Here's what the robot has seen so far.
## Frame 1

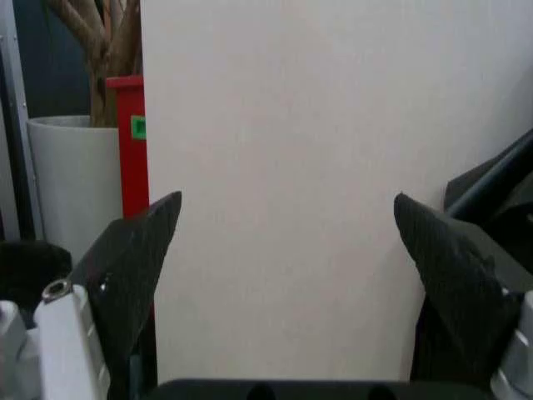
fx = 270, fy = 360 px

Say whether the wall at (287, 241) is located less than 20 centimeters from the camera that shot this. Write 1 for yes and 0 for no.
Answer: 0
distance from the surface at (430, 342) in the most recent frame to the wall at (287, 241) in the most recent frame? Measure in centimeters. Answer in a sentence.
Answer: The real-world distance between the surface at (430, 342) in the most recent frame and the wall at (287, 241) in the most recent frame is approximately 23.1 centimeters.
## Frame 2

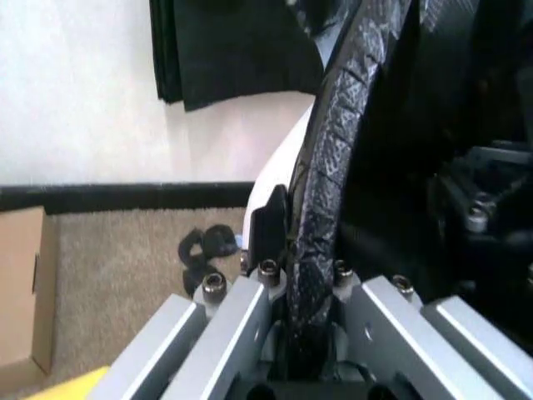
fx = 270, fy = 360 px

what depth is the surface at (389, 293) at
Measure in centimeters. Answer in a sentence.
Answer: The picture puts the surface at (389, 293) at a depth of 7.7 centimeters.
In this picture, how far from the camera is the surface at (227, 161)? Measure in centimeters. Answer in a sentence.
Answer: Judging by eye, the surface at (227, 161) is 52.2 centimeters from the camera.
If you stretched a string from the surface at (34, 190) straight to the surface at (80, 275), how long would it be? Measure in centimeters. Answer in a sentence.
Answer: The direct distance between the surface at (34, 190) and the surface at (80, 275) works out to 13.6 centimeters.
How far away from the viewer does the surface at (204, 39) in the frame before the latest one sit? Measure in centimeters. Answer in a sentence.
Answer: In camera coordinates, the surface at (204, 39) in the frame before the latest one has a depth of 42.3 centimeters.
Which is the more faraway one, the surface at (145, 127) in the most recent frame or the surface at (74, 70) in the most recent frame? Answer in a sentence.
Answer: Seen from the camera, of the surface at (145, 127) in the most recent frame and the surface at (74, 70) in the most recent frame the further one is the surface at (145, 127) in the most recent frame.
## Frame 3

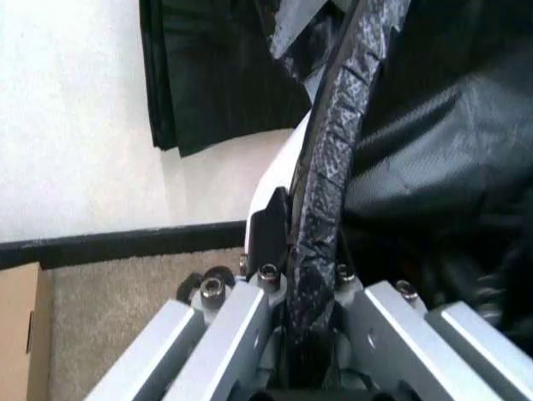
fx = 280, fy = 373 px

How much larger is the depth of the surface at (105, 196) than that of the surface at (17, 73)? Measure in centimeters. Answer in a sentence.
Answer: Along the optical axis, the surface at (105, 196) is offset behind the surface at (17, 73) by 11.7 centimeters.
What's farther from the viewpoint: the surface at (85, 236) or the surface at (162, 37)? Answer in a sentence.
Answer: Between the surface at (85, 236) and the surface at (162, 37), the one lying at greater depth is the surface at (85, 236).
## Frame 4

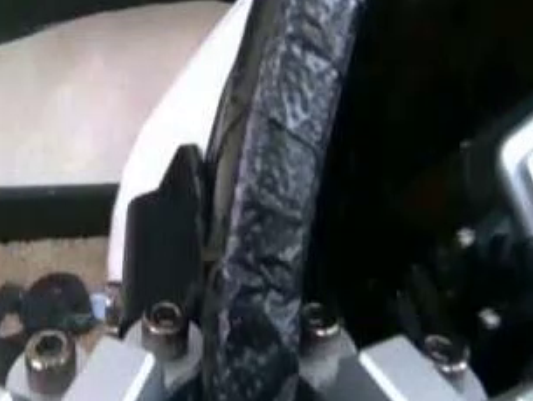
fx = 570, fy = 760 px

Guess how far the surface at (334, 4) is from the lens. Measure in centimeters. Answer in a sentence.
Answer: From the viewpoint of this photo, the surface at (334, 4) is 8.5 centimeters away.
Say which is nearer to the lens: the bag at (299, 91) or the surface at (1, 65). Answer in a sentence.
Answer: Of the bag at (299, 91) and the surface at (1, 65), the camera is closer to the bag at (299, 91).
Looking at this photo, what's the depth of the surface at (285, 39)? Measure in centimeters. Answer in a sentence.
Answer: The picture puts the surface at (285, 39) at a depth of 8.4 centimeters.
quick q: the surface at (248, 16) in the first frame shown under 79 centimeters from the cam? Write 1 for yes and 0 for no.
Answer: 1
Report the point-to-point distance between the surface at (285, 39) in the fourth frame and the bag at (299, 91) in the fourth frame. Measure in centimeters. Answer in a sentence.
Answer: From the surface at (285, 39) in the fourth frame to the bag at (299, 91) in the fourth frame it is 0.6 centimeters.
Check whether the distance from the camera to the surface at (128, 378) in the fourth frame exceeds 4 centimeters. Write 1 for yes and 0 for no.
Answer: 1
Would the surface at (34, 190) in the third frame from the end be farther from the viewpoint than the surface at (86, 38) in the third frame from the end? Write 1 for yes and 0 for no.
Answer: 1
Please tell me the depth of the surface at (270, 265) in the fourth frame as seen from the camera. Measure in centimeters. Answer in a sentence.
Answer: The surface at (270, 265) in the fourth frame lies at roughly 8.5 centimeters from the camera.
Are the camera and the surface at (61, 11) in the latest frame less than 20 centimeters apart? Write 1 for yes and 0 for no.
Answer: 0
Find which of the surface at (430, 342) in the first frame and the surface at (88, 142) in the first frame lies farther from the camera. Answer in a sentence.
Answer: Of the surface at (430, 342) in the first frame and the surface at (88, 142) in the first frame, the one farther from the camera is the surface at (88, 142) in the first frame.
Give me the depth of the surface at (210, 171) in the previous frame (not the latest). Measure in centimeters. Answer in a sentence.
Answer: The camera sees the surface at (210, 171) in the previous frame (not the latest) at a depth of 49.4 centimeters.
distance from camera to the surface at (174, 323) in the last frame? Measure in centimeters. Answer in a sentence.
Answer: The estimated depth of the surface at (174, 323) in the last frame from the camera is 9.3 centimeters.
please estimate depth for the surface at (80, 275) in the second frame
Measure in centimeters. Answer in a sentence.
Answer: In camera coordinates, the surface at (80, 275) in the second frame has a depth of 43.7 centimeters.
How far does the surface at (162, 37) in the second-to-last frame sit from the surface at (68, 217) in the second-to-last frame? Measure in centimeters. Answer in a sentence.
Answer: A string stretched from the surface at (68, 217) in the second-to-last frame to the surface at (162, 37) in the second-to-last frame would measure 29.6 centimeters.
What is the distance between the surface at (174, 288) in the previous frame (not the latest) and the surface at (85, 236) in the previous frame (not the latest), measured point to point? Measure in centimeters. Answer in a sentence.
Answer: The distance from the surface at (174, 288) in the previous frame (not the latest) to the surface at (85, 236) in the previous frame (not the latest) is 17.0 centimeters.
